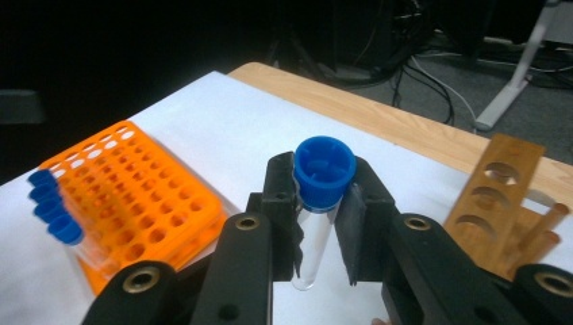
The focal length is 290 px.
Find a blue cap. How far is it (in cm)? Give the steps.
Location: (64, 228)
Opposite edges: (55, 219), (78, 242)
Apparent span = sqrt((78 - 55)^2 + (242 - 219)^2) = 33 px
Actual span: about 2.2 cm
Depth = focal length * actual span / apparent span = 290 * 2.2 / 33 = 19.3 cm
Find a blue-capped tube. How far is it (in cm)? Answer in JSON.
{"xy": [325, 159], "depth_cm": 7.6}
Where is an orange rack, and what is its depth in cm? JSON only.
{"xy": [147, 213], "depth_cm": 28.4}
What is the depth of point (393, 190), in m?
0.32
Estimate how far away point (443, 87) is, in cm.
153.5
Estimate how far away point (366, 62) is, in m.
1.54
